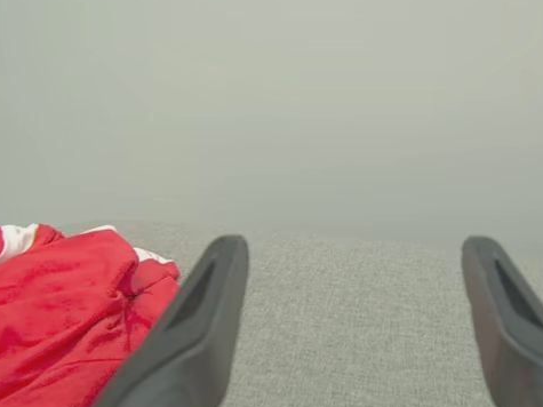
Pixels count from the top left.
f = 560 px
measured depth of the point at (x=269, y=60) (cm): 68.6
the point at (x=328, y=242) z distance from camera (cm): 43.7
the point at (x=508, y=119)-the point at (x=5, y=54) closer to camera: point at (x=508, y=119)
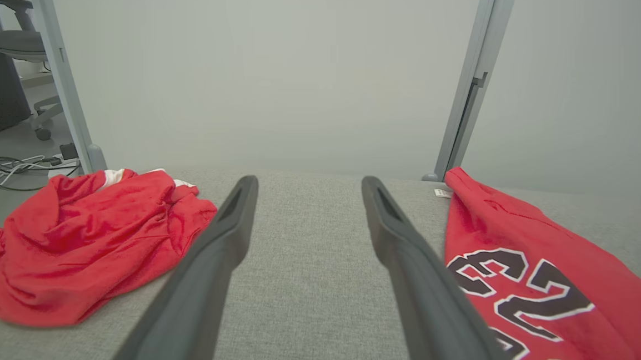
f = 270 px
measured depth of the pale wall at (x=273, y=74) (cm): 62.3
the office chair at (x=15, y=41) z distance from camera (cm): 110.3
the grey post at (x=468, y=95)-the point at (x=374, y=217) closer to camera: point at (x=374, y=217)
